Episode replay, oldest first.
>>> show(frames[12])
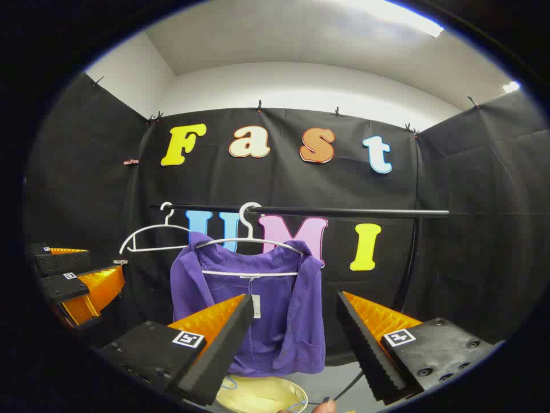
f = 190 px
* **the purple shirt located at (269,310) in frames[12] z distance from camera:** 43.2 centimeters
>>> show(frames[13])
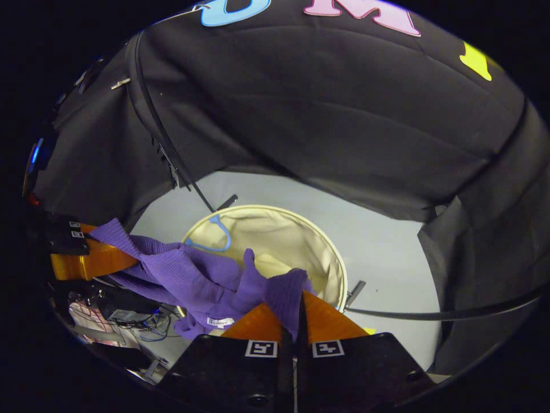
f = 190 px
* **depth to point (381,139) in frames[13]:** 55.5 centimeters
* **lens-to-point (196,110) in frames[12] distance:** 104.8 centimeters
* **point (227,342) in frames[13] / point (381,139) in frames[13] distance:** 73.5 centimeters
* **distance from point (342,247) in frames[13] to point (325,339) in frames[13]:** 74.9 centimeters
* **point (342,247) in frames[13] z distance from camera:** 75.5 centimeters
